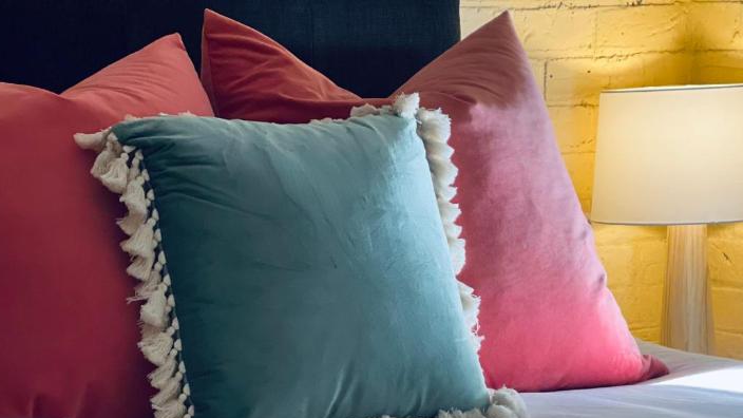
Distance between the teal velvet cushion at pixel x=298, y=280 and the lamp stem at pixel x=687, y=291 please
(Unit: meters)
1.368
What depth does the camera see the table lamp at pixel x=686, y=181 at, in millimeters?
3646
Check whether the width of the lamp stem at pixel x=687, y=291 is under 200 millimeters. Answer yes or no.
Yes
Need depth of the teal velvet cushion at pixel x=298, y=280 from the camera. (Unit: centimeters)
259.0
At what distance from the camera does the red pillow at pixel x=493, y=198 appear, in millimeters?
2967
